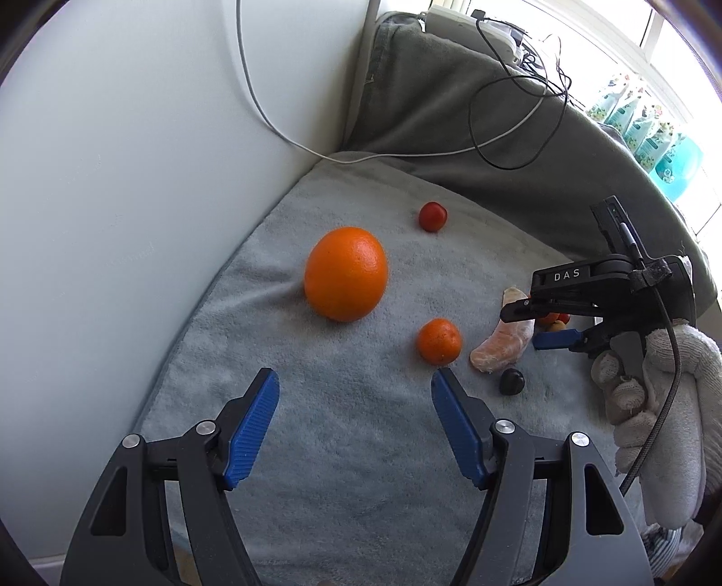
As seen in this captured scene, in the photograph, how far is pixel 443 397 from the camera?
9.6cm

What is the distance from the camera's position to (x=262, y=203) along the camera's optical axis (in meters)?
0.253

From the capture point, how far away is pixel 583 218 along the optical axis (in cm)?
29.8

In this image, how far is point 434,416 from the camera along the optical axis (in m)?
0.192

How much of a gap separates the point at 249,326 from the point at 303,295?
5.1cm

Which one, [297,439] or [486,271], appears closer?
[297,439]

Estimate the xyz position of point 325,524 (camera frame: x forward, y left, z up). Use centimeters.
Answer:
(14.1, 2.1, -15.3)

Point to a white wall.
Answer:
(113,157)

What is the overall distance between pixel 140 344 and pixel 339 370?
152 millimetres

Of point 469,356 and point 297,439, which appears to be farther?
point 469,356

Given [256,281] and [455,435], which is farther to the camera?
[256,281]

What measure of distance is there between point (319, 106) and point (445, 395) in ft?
1.015

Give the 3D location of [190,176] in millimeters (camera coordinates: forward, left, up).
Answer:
(146, 109, 81)

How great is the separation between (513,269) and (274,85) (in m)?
0.314

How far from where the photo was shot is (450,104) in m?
0.269

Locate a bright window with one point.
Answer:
(667, 40)

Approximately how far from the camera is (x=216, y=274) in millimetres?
228

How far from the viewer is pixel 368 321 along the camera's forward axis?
227 millimetres

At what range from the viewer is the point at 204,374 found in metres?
0.179
